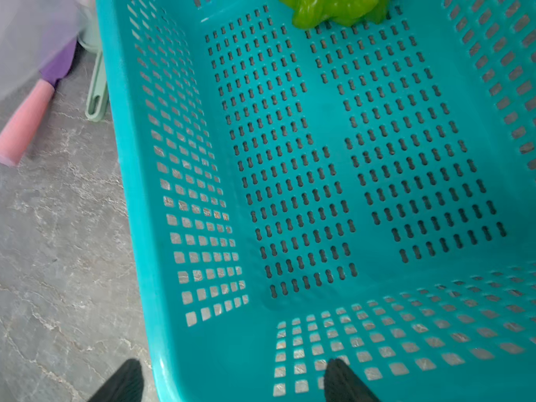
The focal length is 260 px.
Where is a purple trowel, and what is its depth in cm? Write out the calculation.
Location: (14, 138)
Edge pixels: (0, 162), (66, 45)
Span in the image = √((66 − 0)² + (162 − 45)²) = 134 px
Actual span ≈ 15.4 cm
Distance = focal length × actual span ÷ span in the image = 260 × 15.4 ÷ 134 = 29.9 cm
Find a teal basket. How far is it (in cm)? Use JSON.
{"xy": [362, 182], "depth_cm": 20.8}
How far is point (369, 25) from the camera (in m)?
0.22
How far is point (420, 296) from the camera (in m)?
0.17
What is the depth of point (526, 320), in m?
0.12
